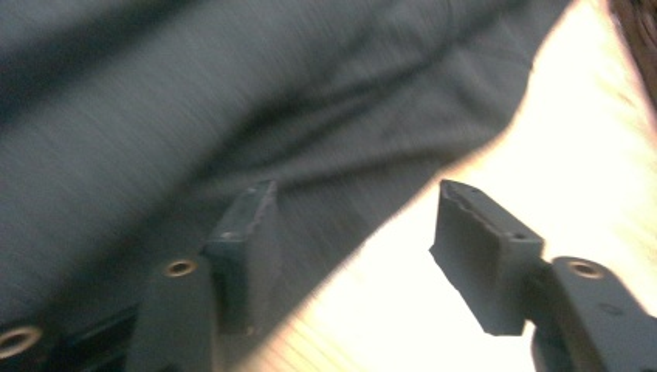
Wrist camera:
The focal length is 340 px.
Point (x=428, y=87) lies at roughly 16 cm from the camera.
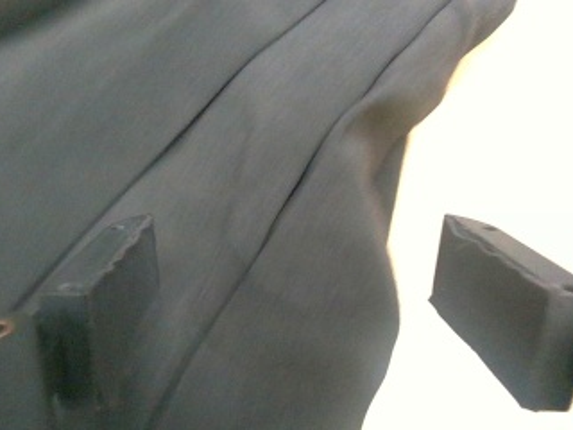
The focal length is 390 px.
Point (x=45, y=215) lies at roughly 15 cm from the camera.
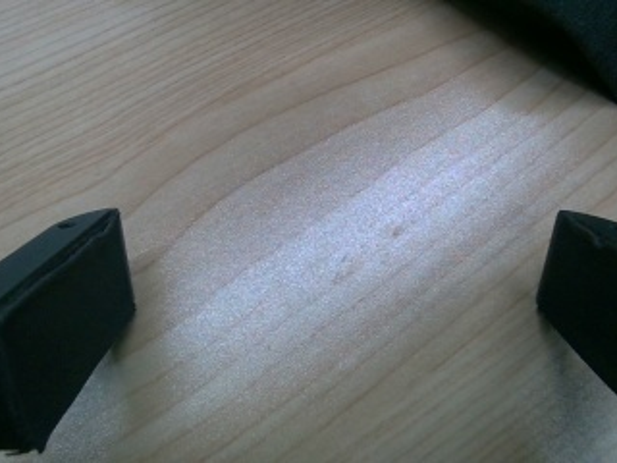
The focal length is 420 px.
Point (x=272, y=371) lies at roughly 9 cm from the camera.
